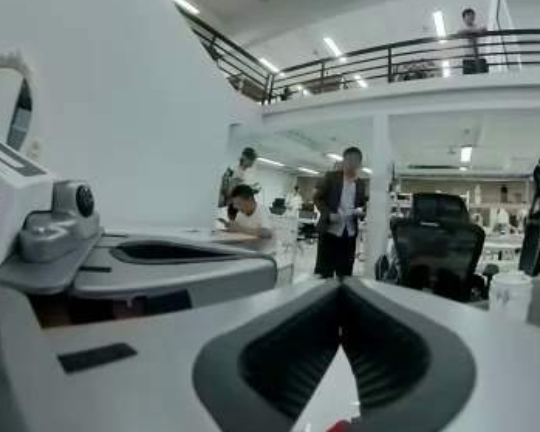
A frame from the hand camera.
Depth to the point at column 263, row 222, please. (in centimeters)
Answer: 198.8 cm.
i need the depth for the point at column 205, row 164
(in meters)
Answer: 2.085 m.
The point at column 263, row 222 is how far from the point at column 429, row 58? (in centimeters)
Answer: 357.0 cm.
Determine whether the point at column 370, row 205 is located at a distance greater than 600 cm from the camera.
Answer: No.
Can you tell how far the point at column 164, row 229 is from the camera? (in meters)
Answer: 1.783 m.
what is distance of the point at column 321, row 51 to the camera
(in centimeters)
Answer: 570.7 cm.
